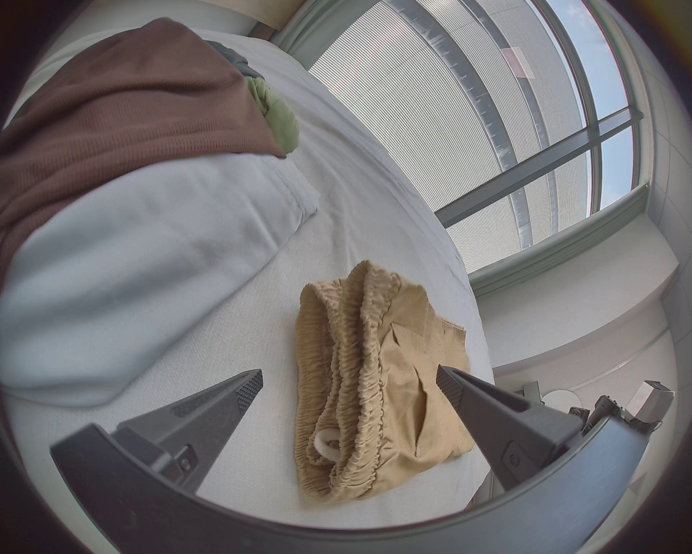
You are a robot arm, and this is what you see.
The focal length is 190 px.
Input: The point at (x=204, y=255) — depth?
Output: 3.6 inches
Input: In this picture, how far from the camera is the point at (x=446, y=194)?
Output: 49.4 inches
Input: depth from camera for the point at (x=246, y=157)
Output: 4.7 inches
